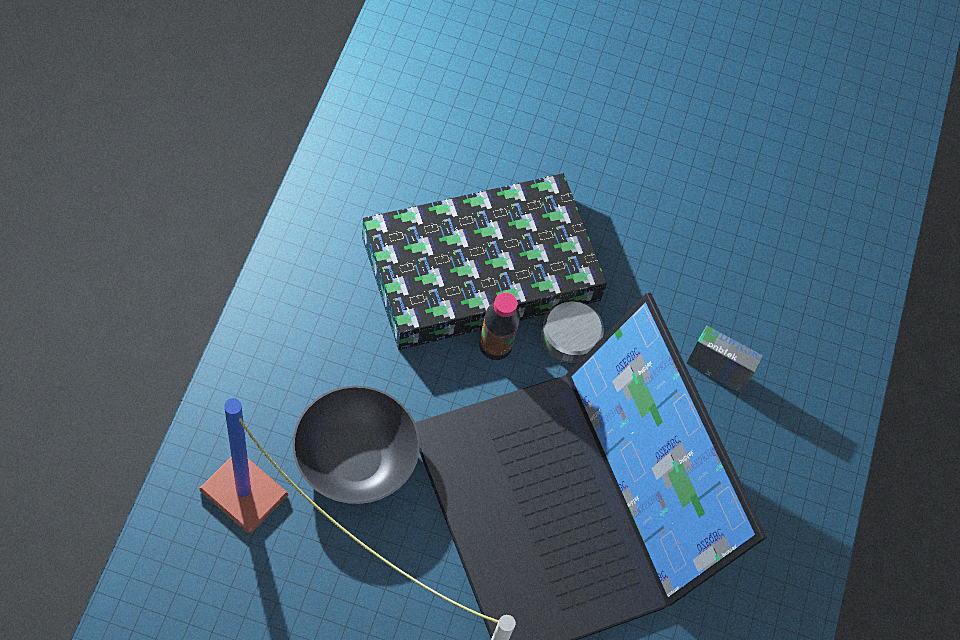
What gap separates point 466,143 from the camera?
222.4 cm

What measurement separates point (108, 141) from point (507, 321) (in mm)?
1441

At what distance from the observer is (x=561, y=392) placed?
6.699ft

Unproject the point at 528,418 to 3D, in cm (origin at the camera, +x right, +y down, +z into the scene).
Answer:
(6.6, 13.3, 201.9)

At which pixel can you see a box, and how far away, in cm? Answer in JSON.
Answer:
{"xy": [480, 258], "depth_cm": 207.4}

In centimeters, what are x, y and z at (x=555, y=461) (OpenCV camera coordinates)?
(10.1, 18.9, 199.5)

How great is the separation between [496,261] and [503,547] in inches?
15.84

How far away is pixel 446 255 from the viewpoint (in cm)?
207.1

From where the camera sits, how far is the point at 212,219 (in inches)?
120.02

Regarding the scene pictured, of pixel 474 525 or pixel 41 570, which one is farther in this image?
pixel 41 570

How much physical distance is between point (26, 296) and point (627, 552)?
4.939 ft

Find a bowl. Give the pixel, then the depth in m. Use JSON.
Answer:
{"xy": [356, 444], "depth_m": 1.987}

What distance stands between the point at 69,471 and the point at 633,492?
4.170 feet

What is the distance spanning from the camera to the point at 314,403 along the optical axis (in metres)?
1.957

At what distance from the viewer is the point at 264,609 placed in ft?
6.166

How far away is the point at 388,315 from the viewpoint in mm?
2070

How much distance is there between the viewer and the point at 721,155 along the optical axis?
2259 mm

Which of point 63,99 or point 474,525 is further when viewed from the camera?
point 63,99

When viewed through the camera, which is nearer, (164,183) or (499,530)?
(499,530)
